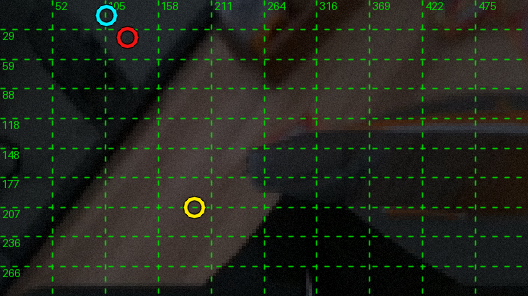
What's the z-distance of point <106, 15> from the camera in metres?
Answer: 2.27
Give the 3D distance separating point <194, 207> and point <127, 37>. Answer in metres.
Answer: 1.90
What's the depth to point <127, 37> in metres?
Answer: 2.09
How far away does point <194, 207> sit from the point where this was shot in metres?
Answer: 0.41
